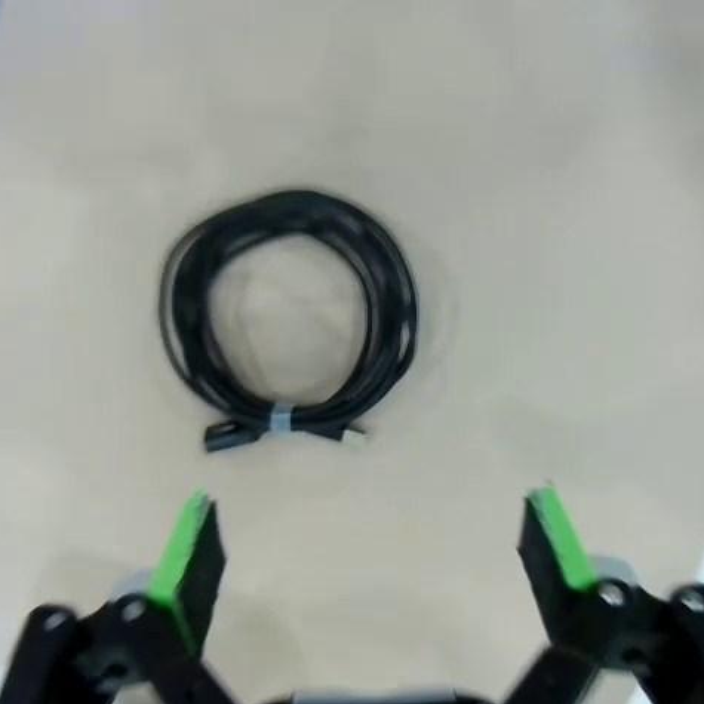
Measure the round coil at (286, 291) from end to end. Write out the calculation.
Actual size ≈ 13.0 cm
Endpoints: (278, 193), (298, 432)
Size in pixels = sqrt((298 - 278)^2 + (432 - 193)^2) = 240 px
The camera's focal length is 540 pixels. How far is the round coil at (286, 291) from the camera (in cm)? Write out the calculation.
Distance from the camera = focal length * actual size / size in pixels = 540 * 13.0 / 240 = 29.2 cm
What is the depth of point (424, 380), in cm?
30.3
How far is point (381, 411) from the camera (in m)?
0.30
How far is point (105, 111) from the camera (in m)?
0.28
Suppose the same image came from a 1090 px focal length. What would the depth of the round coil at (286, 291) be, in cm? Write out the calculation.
Distance from the camera = focal length * actual size / size in pixels = 1090 * 13.0 / 240 = 59.0 cm
